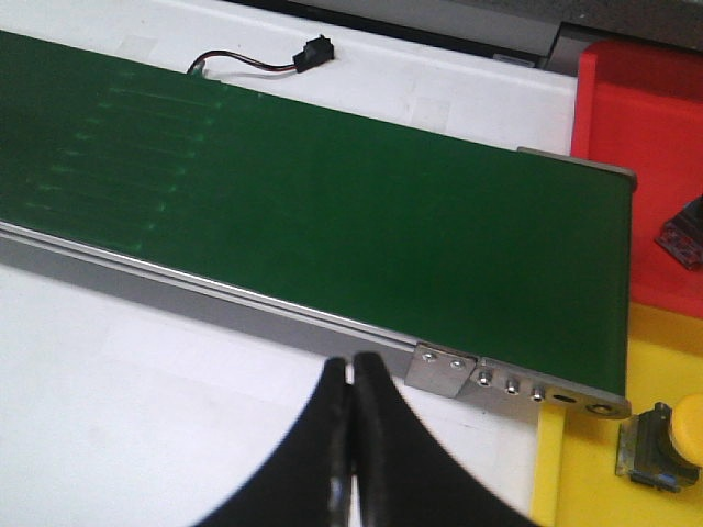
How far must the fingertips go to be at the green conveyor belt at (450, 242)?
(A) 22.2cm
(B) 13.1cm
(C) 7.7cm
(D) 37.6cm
A

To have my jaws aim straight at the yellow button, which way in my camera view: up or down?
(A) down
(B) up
A

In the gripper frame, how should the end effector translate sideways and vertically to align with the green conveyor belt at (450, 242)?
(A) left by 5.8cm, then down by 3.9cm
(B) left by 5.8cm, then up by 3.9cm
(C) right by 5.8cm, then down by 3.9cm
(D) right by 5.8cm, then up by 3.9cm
C

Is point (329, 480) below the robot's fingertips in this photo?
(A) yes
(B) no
A

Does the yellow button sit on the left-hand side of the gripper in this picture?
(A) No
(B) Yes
A

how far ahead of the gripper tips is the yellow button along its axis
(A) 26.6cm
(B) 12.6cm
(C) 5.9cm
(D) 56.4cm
B

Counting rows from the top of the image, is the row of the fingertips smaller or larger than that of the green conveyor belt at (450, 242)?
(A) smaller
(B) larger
B

